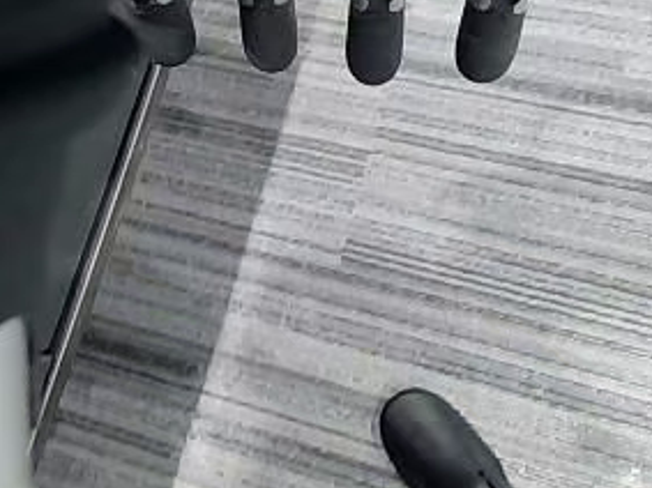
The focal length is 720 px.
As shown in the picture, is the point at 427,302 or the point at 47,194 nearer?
the point at 47,194

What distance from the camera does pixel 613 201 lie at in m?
0.614

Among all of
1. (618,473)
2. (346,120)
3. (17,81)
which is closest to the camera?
(17,81)

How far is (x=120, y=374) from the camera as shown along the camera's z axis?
670mm

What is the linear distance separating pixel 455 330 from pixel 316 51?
0.294 m

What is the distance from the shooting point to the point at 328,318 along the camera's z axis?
641 mm

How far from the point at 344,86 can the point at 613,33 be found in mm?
242

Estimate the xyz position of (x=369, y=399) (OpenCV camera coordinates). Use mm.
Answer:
(38, 133, 621)

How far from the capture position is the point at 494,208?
631mm

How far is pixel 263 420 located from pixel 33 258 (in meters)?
0.579

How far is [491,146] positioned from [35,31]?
1.999 feet

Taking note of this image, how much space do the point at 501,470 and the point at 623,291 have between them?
0.177 meters

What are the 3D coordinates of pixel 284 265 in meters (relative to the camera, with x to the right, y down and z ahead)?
(-0.037, 0.020, 0.659)

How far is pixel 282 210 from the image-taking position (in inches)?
26.35

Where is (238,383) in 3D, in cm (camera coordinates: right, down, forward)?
(-7.8, 12.4, 64.6)

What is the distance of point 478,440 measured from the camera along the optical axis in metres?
0.581

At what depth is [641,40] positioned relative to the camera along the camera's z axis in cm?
63.6

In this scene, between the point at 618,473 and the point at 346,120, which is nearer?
the point at 618,473

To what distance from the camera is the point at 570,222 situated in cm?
61.7

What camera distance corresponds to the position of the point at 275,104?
69.2 centimetres

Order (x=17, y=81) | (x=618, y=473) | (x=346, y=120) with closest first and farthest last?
(x=17, y=81), (x=618, y=473), (x=346, y=120)

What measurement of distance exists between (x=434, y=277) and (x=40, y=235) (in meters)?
0.567
